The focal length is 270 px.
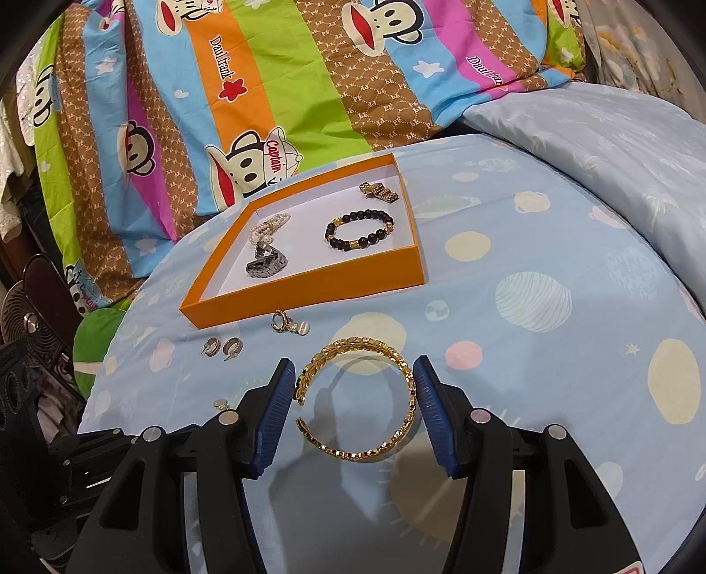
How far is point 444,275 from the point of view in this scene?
17.6 cm

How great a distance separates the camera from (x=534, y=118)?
0.877ft

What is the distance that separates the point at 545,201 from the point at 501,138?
0.665 feet

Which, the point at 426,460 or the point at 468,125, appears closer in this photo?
the point at 426,460

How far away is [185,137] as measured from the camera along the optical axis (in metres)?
0.483

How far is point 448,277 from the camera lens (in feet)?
0.570

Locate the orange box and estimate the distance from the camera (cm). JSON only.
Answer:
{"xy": [309, 283], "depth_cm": 18.2}

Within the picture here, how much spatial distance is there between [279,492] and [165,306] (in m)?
0.301

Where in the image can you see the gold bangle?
[360,400]

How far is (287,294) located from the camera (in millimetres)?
190

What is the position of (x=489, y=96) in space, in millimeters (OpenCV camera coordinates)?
(261, -388, 377)

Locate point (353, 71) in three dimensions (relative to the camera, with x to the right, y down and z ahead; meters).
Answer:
(-0.002, -0.482, 0.438)

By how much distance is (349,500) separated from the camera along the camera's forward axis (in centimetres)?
10.1

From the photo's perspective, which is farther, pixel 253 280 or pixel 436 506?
pixel 253 280

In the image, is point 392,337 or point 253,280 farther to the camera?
point 253,280

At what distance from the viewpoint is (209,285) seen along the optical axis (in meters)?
0.255

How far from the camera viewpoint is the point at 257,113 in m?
0.471

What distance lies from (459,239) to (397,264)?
6.5cm

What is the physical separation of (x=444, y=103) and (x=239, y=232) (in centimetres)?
42.4
